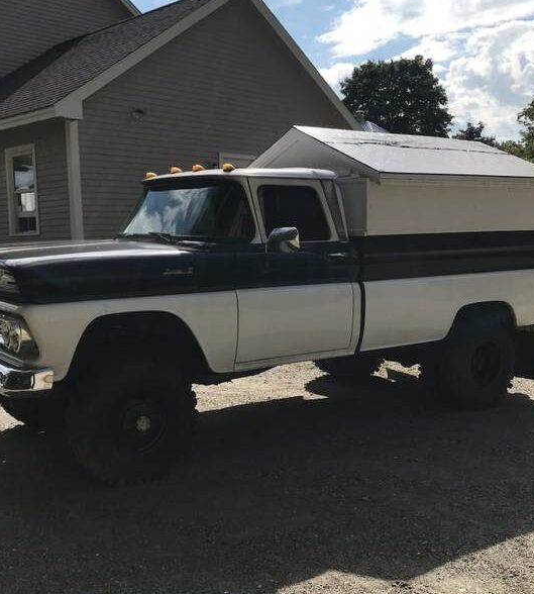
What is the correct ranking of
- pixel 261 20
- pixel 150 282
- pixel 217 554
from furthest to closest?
pixel 261 20 > pixel 150 282 > pixel 217 554

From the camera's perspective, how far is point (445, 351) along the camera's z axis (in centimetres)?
631

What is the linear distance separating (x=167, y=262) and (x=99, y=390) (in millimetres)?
921

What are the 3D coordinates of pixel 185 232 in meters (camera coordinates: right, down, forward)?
(-0.60, -0.47, 5.25)

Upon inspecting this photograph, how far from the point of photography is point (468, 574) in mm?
3514

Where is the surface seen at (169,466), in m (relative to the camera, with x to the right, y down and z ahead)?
(-0.66, 1.14, 4.78)

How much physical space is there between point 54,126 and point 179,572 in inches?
422

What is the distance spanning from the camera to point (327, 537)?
3.94 metres

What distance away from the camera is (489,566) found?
359 cm

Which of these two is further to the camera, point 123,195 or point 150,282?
point 123,195

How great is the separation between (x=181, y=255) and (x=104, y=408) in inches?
43.5

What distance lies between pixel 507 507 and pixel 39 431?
374 centimetres

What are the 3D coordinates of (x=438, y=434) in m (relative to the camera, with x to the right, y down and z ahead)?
(1.42, 1.14, 5.88)

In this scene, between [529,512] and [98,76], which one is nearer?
[529,512]

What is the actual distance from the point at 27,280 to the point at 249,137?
11.8 metres

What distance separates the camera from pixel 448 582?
11.3 feet

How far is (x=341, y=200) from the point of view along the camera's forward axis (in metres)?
5.66

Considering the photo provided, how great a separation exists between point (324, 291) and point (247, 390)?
2.62 meters

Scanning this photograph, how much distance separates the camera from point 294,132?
629 cm

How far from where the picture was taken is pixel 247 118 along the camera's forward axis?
15.4 metres

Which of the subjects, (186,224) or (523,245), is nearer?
(186,224)

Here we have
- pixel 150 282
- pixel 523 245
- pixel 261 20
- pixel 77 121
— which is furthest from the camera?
pixel 261 20

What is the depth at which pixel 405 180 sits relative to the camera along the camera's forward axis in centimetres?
571
